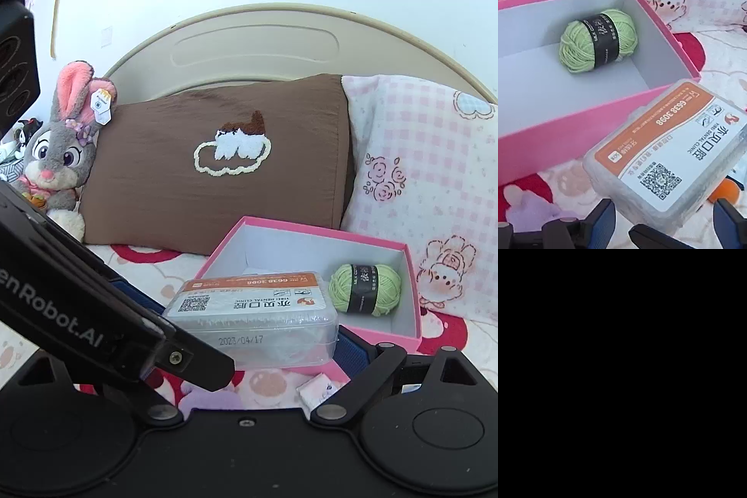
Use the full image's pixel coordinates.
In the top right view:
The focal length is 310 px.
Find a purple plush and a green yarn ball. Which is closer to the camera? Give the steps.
Purple plush: at (531, 213), depth ≈ 30.5 cm
Green yarn ball: at (598, 41), depth ≈ 41.4 cm
Depths: 30.5 < 41.4
Closer: purple plush
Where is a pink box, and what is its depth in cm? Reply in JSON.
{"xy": [527, 147], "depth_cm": 29.1}
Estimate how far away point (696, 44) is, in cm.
57.5
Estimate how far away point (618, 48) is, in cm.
44.1
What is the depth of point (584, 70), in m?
0.437
